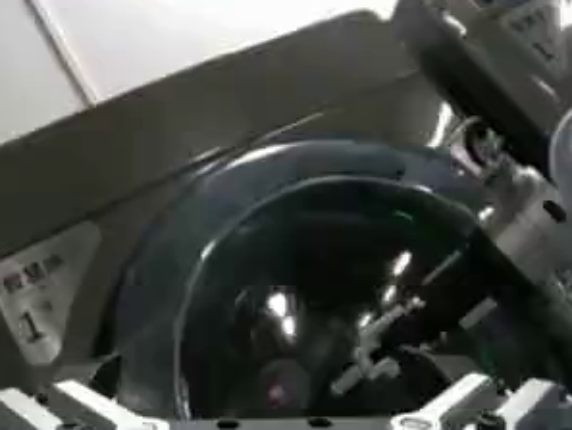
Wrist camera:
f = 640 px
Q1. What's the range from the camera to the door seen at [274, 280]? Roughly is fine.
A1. 70 cm

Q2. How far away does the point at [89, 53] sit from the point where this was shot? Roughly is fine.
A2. 186 cm

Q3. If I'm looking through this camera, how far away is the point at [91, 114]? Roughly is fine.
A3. 73 cm

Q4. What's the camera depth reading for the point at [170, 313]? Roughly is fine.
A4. 61 cm

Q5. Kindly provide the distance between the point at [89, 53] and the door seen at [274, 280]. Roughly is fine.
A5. 141 cm

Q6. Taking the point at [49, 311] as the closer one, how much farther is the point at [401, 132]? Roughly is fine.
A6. 20 cm

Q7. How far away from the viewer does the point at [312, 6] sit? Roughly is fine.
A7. 212 cm

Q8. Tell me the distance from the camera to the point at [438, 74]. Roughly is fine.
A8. 94 cm

